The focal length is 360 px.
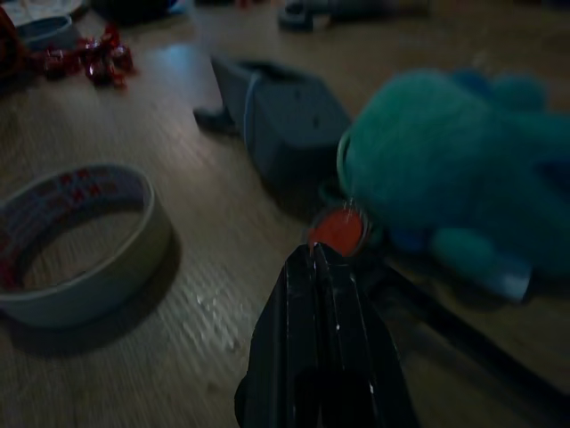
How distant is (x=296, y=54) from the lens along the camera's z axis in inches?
12.83

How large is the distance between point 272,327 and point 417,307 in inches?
3.25

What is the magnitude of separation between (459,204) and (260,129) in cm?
9.5

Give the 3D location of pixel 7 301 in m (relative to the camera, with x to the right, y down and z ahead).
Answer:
(-0.105, 0.032, 0.133)

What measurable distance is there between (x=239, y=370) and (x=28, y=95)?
35.0cm

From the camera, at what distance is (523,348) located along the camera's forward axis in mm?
119

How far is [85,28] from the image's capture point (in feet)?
1.541

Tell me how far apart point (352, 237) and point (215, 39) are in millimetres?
322

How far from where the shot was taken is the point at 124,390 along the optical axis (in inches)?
5.07

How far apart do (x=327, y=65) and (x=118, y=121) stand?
17.5 cm

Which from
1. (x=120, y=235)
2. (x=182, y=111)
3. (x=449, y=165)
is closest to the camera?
(x=449, y=165)

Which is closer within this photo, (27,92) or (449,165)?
(449,165)

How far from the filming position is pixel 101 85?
1.085 ft

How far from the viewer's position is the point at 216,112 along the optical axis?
237mm

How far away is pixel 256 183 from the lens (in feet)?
0.664

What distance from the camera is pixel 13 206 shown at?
0.178 metres

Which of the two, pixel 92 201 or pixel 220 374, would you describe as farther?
pixel 92 201

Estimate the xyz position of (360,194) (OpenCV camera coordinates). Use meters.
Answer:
(0.030, -0.009, 0.147)

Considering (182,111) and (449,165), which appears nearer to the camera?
(449,165)

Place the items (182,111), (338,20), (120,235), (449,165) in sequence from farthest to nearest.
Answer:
(338,20) → (182,111) → (120,235) → (449,165)

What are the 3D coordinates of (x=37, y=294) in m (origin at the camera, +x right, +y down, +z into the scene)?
(-0.093, 0.030, 0.132)

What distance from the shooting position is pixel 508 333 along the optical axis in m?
0.123

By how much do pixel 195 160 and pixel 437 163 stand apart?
0.149m
